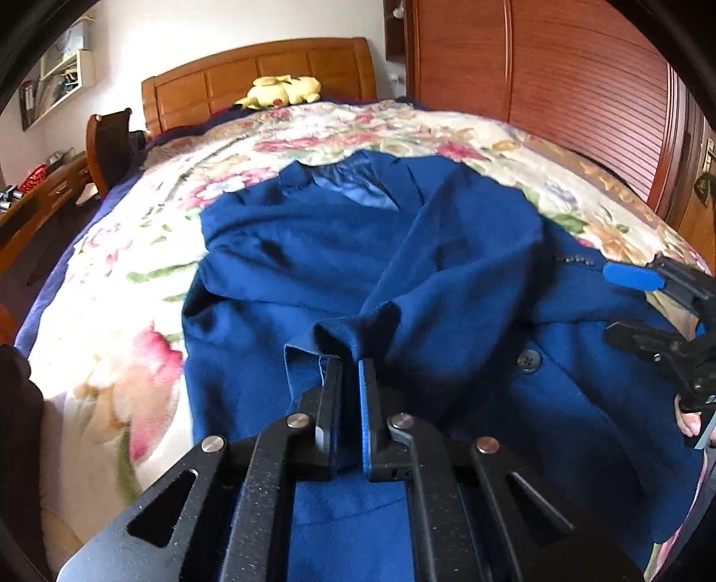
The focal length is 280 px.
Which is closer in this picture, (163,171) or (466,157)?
(466,157)

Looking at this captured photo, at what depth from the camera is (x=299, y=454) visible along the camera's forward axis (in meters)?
0.068

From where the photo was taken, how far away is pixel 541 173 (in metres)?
0.472

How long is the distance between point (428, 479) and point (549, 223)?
0.381 meters

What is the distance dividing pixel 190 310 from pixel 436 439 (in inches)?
8.52

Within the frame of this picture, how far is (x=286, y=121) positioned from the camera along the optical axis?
1058 mm

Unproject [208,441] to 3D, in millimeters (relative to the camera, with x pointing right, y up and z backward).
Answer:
(-40, -40, -64)

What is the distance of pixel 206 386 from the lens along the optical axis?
0.531ft

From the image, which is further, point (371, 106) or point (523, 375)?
point (371, 106)

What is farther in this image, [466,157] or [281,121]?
[281,121]

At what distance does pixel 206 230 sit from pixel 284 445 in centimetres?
29.7

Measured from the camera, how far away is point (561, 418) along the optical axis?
11.5 cm

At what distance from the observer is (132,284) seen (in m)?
0.266

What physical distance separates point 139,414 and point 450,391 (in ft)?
0.717

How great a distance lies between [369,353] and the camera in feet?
0.419

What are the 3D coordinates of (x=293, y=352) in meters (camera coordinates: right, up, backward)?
(-0.029, -0.026, -0.136)

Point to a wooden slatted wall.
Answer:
(560, 90)

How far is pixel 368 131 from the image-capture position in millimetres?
758

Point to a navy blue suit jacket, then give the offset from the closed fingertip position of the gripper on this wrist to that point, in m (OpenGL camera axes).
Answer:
[340, 251], offset (-0.009, 0.079, -0.117)
